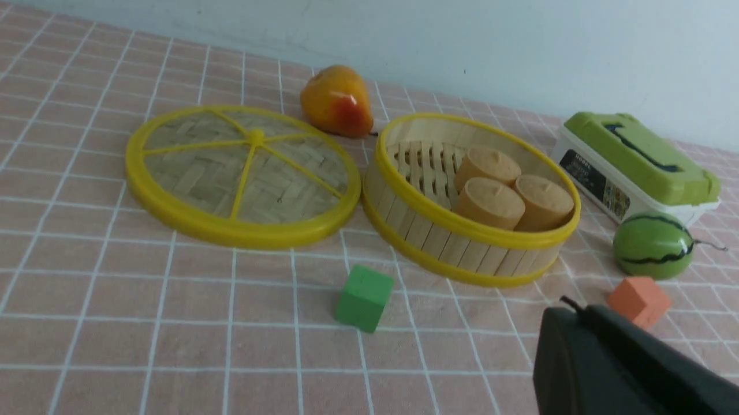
### Estimate the distance from the camera to the spot at pixel (592,107).
It's about 35.2 inches away.

### Where along the depth axis is the spot at pixel (4,193), counting from the camera?
16.1 inches from the camera.

### Range to the spot at pixel (45,324)?
13.2 inches from the camera.

### Tell me which of the spot at pixel (320,244) and the spot at pixel (26,250) sits nearer to the lens.
The spot at pixel (26,250) sits closer.

### Give me the direct distance from the spot at pixel (103,60) to the spot at pixel (320,244).
That's roughly 14.2 inches.

### What's the depth of the spot at pixel (103,60) in this frame?
The spot at pixel (103,60) sits about 23.8 inches away.

### Is the spot at pixel (671,285) less than 10 inches out from the lens?
No

